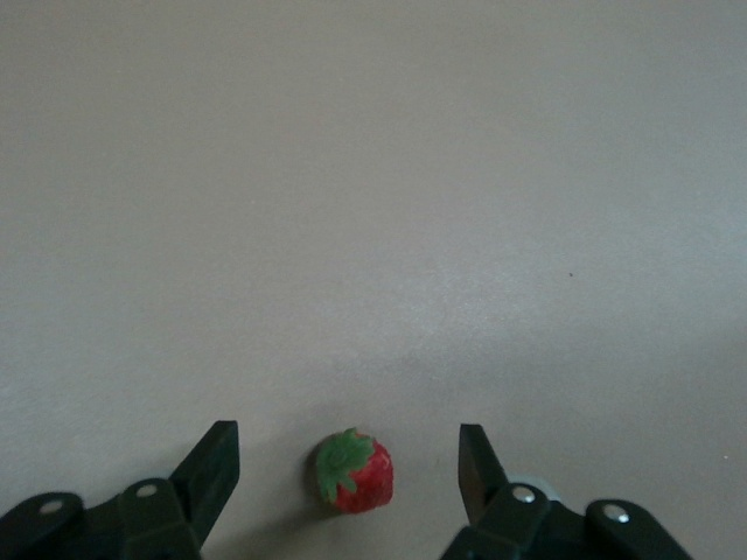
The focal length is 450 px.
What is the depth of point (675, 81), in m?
0.330
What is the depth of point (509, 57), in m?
0.290
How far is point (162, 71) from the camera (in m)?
0.223
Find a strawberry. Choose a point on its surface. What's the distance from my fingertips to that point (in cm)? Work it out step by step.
Where the fingertips would meet: at (348, 456), depth ≈ 16.4 cm
Strawberry: at (354, 463), depth ≈ 17.6 cm
Ahead = object depth − fingertip depth = 17.6 − 16.4 = 1.2 cm
Right of the fingertips ≈ 0.1 cm
Down from the fingertips ≈ 0.7 cm
Straight-line distance = √(ahead² + right² + down²) = √(1.2² + 0.1² + 0.7²) = 1.4 cm
